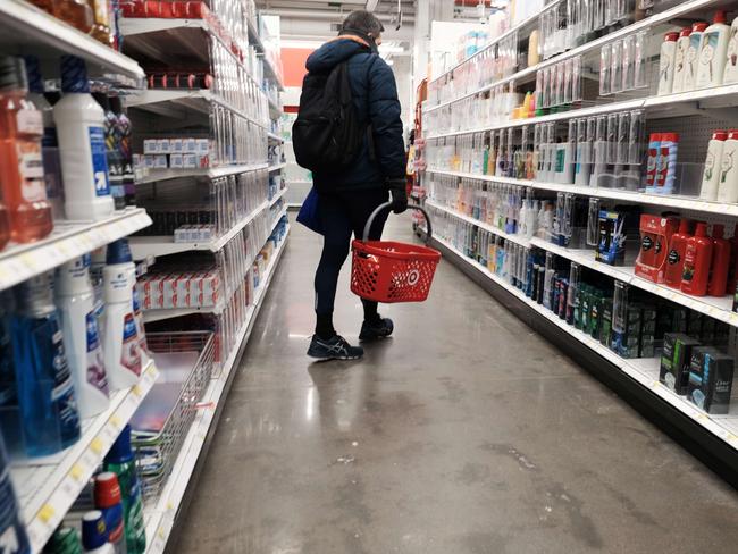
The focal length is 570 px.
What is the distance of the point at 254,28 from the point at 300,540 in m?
4.29

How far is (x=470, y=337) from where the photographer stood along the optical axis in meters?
3.98

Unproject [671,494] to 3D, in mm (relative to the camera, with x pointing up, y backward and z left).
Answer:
(-807, -2125, -1123)

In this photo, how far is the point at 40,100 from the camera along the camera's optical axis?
1104 mm

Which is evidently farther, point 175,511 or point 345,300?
point 345,300

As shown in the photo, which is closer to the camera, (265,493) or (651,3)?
(265,493)

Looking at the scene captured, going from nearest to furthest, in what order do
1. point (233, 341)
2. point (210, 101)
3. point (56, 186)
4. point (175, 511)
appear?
point (56, 186) < point (175, 511) < point (210, 101) < point (233, 341)

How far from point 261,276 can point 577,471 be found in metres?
3.22

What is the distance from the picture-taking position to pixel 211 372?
2725mm

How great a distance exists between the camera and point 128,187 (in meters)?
1.46

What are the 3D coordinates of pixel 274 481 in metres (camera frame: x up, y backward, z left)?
(-0.78, -2.19, 0.36)

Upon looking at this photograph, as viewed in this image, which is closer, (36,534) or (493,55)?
(36,534)

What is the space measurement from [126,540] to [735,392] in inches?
95.9

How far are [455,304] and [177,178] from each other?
260 cm

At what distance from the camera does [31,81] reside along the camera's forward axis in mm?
1080

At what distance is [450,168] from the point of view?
275 inches

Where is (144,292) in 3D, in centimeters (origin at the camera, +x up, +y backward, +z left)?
(-7, -256, 100)

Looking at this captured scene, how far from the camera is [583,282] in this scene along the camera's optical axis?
3.54 metres

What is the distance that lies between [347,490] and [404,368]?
4.25 ft

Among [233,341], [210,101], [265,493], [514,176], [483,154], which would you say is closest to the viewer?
[265,493]

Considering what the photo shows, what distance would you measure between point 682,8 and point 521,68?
2.45 metres

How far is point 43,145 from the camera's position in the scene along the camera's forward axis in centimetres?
112

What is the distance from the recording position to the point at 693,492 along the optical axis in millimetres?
2141
